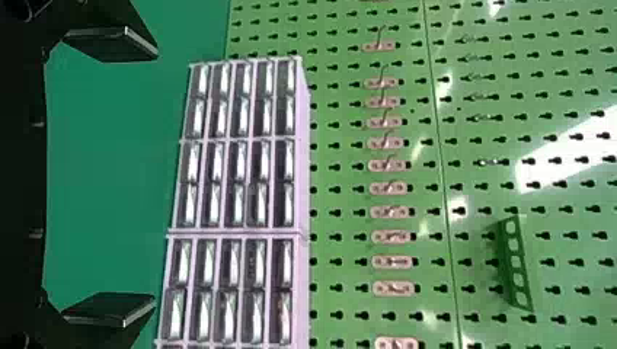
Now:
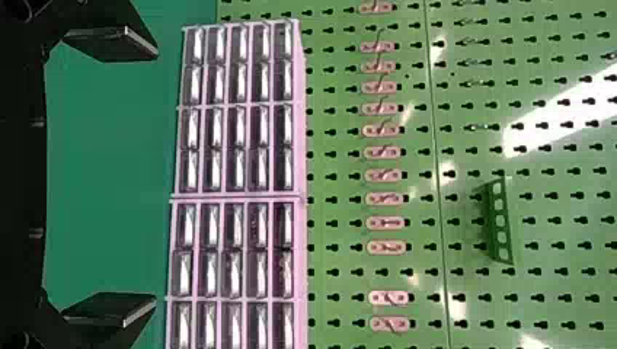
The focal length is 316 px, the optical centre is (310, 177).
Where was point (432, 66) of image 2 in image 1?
[438, 101]
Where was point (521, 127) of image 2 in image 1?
[533, 162]
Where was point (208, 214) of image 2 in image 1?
[205, 250]
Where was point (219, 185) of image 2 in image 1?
[217, 220]
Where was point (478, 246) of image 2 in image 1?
[493, 289]
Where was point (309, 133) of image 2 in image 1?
[313, 168]
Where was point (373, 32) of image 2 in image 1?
[377, 69]
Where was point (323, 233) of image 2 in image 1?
[327, 272]
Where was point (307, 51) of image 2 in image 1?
[312, 87]
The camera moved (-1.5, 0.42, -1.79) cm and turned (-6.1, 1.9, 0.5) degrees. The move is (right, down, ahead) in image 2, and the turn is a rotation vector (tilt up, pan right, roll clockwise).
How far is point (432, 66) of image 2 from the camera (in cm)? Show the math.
Match in image 1: (438, 101)
Lens distortion: small
Without the rotation = (438, 101) rotated by (6.1, -1.9, -0.5) degrees = (429, 64)
Shift in x = 429 - 432 = -3 px, too small to triangulate
Depth ~ 69.8 cm
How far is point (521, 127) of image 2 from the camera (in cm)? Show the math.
Match in image 1: (533, 162)
Lens distortion: small
Without the rotation = (533, 162) rotated by (6.1, -1.9, -0.5) degrees = (520, 127)
Shift in x = 520 - 521 = -1 px, too small to triangulate
Depth ~ 66.8 cm
